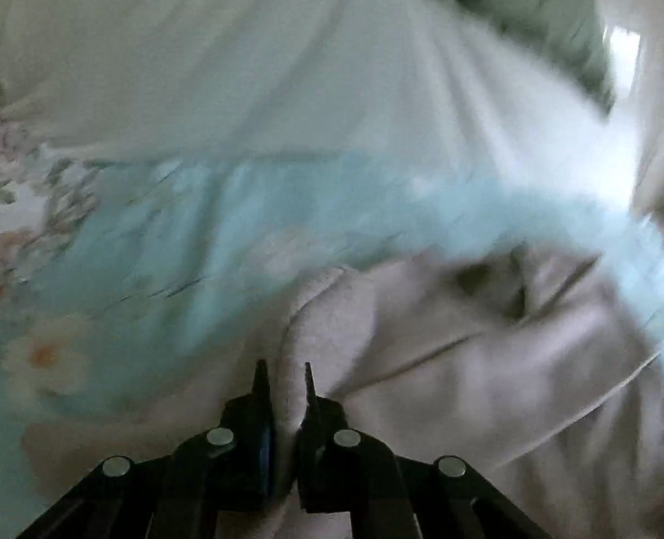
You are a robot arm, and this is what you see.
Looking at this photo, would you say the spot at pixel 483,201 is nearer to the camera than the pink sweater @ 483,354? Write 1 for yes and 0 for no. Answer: 0
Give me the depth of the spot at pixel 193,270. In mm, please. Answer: 287
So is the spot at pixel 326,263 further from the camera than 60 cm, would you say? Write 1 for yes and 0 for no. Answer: 0
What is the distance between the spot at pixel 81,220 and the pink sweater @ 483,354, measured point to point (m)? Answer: 0.44
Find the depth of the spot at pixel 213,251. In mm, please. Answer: 307
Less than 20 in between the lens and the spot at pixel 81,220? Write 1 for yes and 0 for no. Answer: 1
